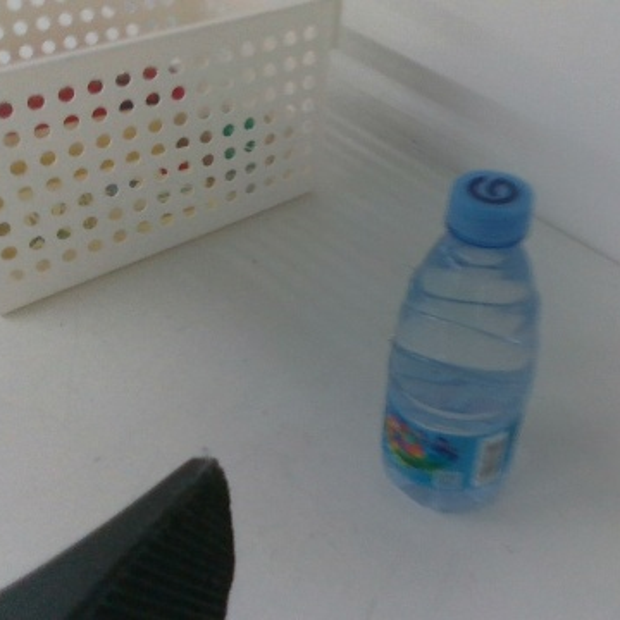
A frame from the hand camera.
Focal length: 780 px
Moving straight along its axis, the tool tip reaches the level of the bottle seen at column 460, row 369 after 0.181 metres.
